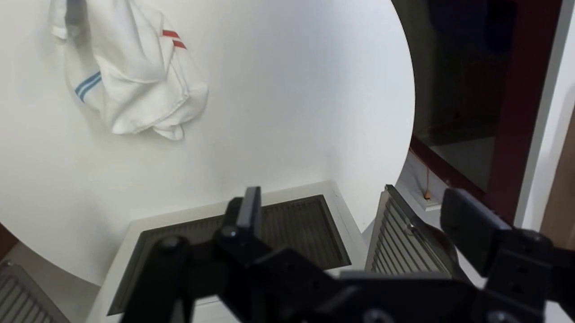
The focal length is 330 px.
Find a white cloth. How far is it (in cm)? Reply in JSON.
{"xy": [134, 79], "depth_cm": 52.7}
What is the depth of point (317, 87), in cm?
67.5
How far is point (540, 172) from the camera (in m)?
0.924
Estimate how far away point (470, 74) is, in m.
1.628
